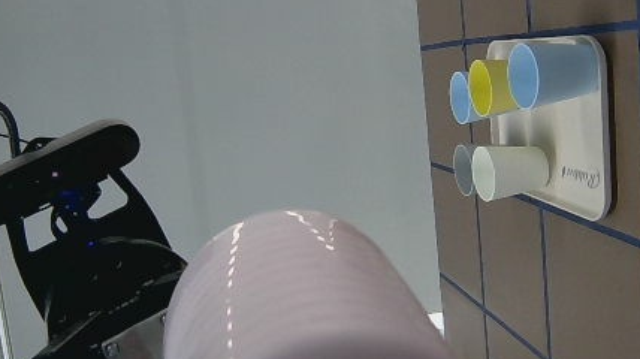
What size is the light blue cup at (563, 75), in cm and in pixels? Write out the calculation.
True size ≈ 9.7 cm
Opposite edges: (509, 75), (598, 75)
Size in pixels = 598 − 509 = 89 px
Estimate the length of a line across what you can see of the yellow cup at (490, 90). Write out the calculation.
True size ≈ 7.1 cm
Opposite edges: (484, 60), (496, 112)
Size in pixels = √((496 − 484)² + (112 − 60)²) = 53 px
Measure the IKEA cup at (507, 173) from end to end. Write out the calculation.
True size ≈ 9.9 cm
Opposite edges: (473, 173), (549, 173)
Size in pixels = 549 − 473 = 76 px
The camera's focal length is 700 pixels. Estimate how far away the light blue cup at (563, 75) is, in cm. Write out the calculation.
Distance = focal length × true size / size in pixels = 700 × 9.7 / 89 = 76.3 cm
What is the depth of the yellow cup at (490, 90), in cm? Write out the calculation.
Distance = focal length × true size / size in pixels = 700 × 7.1 / 53 = 93.8 cm
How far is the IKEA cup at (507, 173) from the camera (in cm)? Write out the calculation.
Distance = focal length × true size / size in pixels = 700 × 9.9 / 76 = 91.2 cm
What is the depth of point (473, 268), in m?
1.273
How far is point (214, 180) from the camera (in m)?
2.248
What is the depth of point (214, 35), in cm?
215.9
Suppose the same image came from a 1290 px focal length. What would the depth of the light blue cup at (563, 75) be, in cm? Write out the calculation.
Distance = focal length × true size / size in pixels = 1290 × 9.7 / 89 = 140.6 cm
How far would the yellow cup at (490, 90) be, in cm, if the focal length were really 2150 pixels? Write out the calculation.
Distance = focal length × true size / size in pixels = 2150 × 7.1 / 53 = 288.0 cm
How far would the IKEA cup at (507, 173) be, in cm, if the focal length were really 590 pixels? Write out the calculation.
Distance = focal length × true size / size in pixels = 590 × 9.9 / 76 = 76.9 cm
